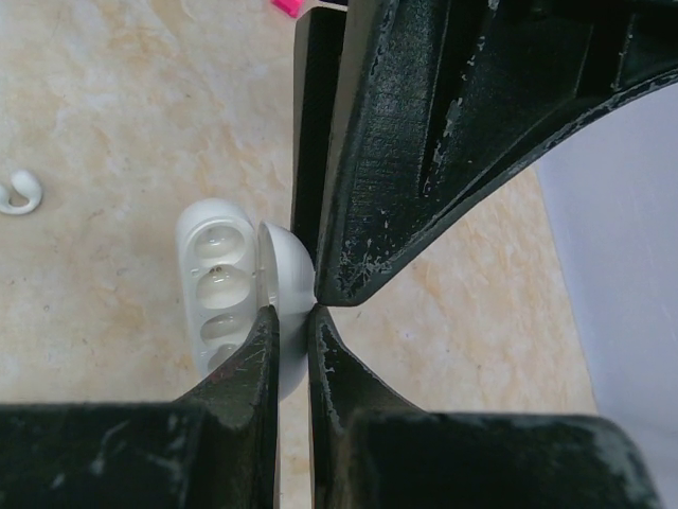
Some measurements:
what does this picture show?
a dark gripper is closed around part of an open white case with rounded hollows inside, above a beige marbled surface.

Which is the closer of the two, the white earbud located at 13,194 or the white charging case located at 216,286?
The white charging case.

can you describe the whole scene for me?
dark gripper jaws come up from the bottom edge and hold an open, rounded white case, with another worn black piece reaching in from the upper right. behind them is a beige marbled surface with a small curved white item on the left and a bit of something bright pink at the top. a smooth pale area runs down the right side.

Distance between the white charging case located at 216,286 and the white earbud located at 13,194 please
Best guess: 0.190 metres.

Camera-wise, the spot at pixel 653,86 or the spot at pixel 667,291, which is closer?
The spot at pixel 653,86.

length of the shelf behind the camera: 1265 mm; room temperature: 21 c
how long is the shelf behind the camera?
it's 1265 mm long.

